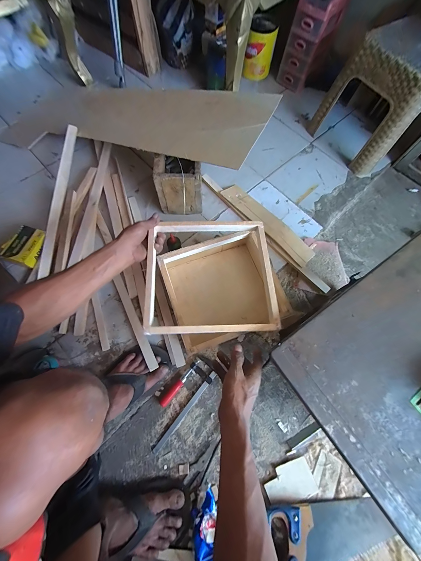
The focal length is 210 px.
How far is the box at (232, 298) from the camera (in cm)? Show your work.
Opposite edges: (172, 308), (276, 275)
Physical size ≈ 31.7 cm
Apparent size = √((276 − 172)² + (308 − 275)²) = 109 px
Distance from the camera = focal length × physical size / apparent size = 210 × 31.7 / 109 = 61.1 cm
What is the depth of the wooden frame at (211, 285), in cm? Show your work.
Opposite edges: (145, 280), (273, 280)
Physical size ≈ 29.1 cm
Apparent size = 273 − 145 = 128 px
Distance from the camera = focal length × physical size / apparent size = 210 × 29.1 / 128 = 47.7 cm
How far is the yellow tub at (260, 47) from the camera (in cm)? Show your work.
Opposite edges: (266, 16), (252, 81)
Physical size ≈ 31.0 cm
Apparent size = √((266 − 252)² + (81 − 16)²) = 66 px
Distance from the camera = focal length × physical size / apparent size = 210 × 31.0 / 66 = 98.6 cm
